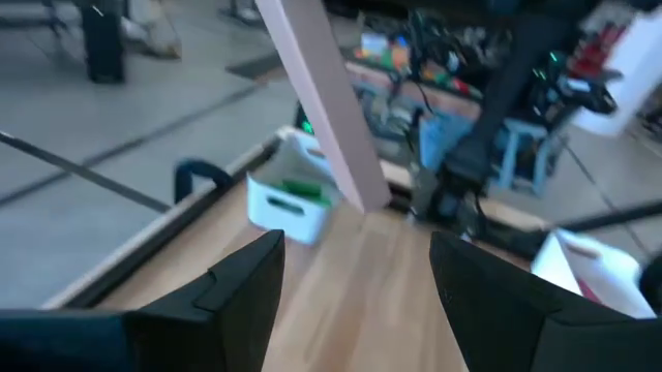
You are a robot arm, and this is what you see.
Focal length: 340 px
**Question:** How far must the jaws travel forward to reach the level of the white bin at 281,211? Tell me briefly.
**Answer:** 35.9 centimeters in the pointing direction.

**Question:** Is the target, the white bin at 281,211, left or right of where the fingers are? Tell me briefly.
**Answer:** left

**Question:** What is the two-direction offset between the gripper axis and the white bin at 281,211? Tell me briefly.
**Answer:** Move 8.7 centimeters left and 14.5 centimeters down.

